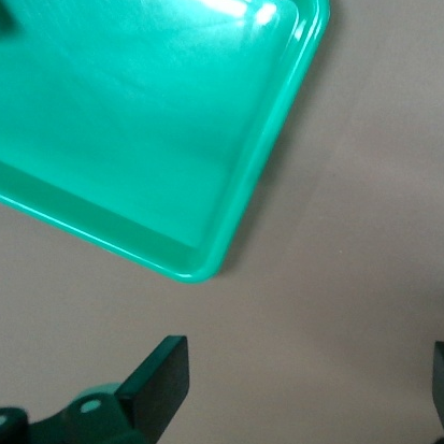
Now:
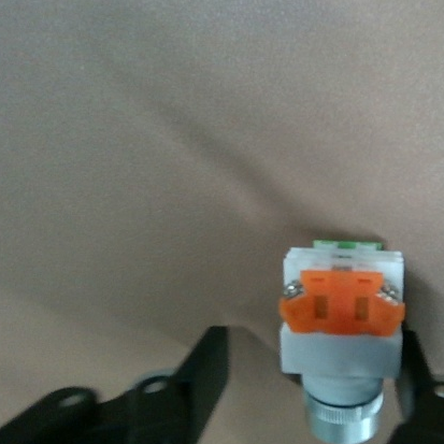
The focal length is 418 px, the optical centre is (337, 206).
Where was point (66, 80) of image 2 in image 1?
[366, 295]
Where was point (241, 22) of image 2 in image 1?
[434, 264]
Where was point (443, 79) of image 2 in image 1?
out of view
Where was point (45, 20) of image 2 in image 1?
[356, 277]
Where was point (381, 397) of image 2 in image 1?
out of view
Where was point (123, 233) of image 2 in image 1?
[394, 342]
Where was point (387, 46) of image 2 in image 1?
out of view
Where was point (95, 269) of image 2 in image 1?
[383, 357]
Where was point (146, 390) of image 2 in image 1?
on the gripper
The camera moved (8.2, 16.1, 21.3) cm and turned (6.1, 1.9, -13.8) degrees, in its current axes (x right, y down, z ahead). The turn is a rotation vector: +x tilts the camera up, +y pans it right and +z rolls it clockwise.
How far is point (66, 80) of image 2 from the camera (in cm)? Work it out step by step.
Same point in image 1: (366, 295)
Lens distortion: small
With the camera's turn undone = (366, 295) rotated by (-6.1, -1.9, 13.8) degrees = (325, 345)
Shift in y = 345 - 80 = 265 px
Pixels from centre = 345 - 206 = 139 px
Depth = (focal length × move down - pixels from centre × move ahead) / shift = (418 × 16.1 - 139 × 21.3) / 265 = (6729.8 - 2960.7) / 265 = 3769.1 / 265 = 14.2 cm
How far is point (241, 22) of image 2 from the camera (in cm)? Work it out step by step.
Same point in image 1: (434, 264)
Lens distortion: small
With the camera's turn undone = (434, 264) rotated by (-6.1, -1.9, 13.8) degrees = (399, 330)
Shift in y = 330 - 22 = 308 px
Pixels from centre = 330 - 206 = 124 px
Depth = (focal length × move down - pixels from centre × move ahead) / shift = (418 × 16.1 - 124 × 21.3) / 308 = (6729.8 - 2641.2) / 308 = 4088.6 / 308 = 13.3 cm
